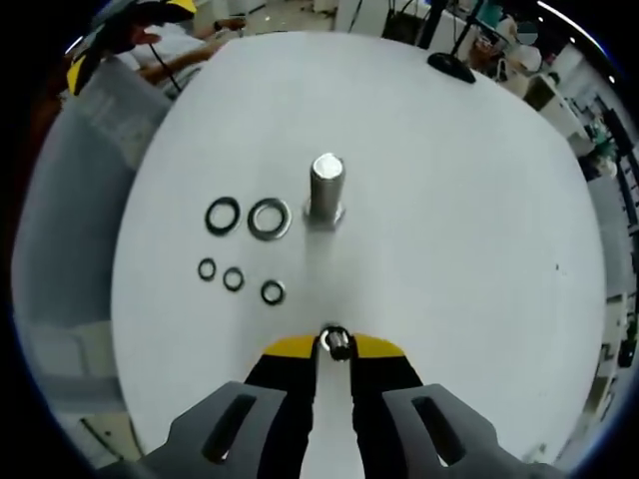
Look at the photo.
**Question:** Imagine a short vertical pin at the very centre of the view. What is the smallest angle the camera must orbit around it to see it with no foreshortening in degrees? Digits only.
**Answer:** 75

